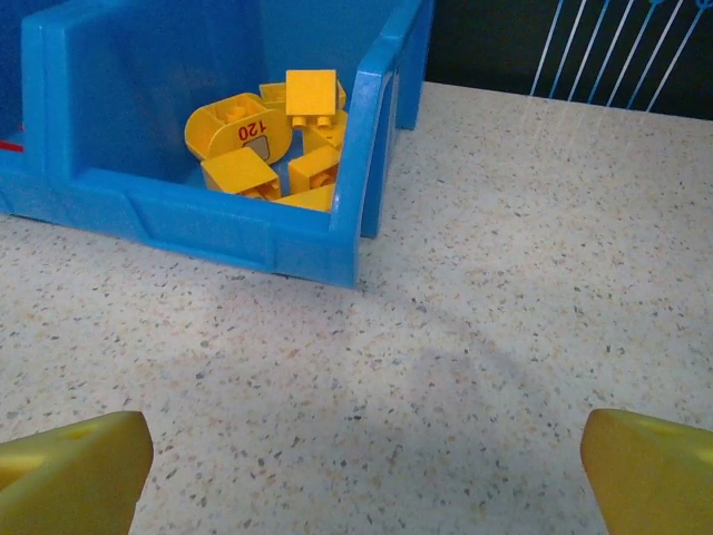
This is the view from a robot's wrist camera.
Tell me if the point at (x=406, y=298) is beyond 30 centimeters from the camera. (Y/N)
N
